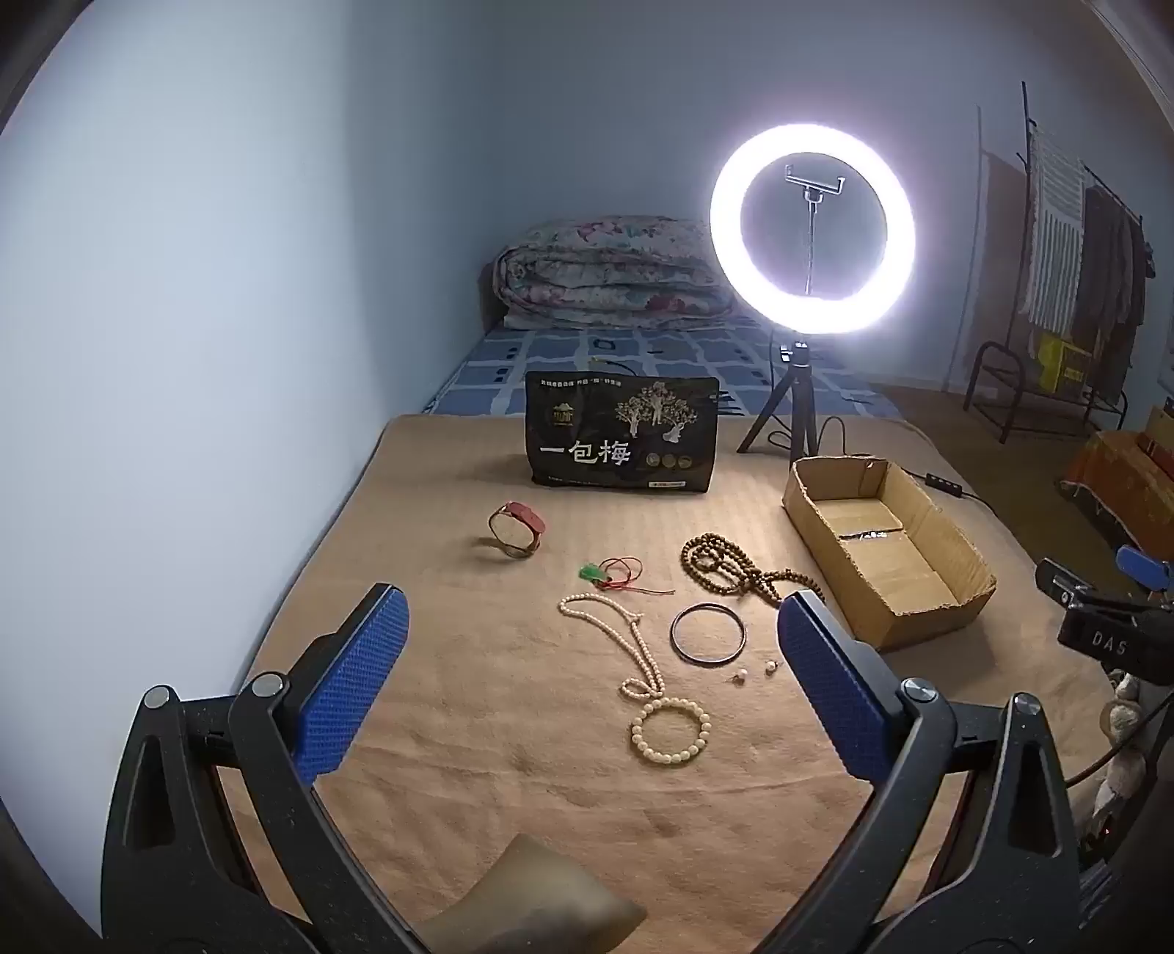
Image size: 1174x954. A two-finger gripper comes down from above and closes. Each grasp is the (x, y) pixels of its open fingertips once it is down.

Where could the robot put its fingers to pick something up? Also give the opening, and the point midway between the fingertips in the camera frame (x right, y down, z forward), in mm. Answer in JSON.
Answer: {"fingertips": [[499, 542], [552, 524]], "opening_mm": 61, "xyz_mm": [-67, 74, 474]}

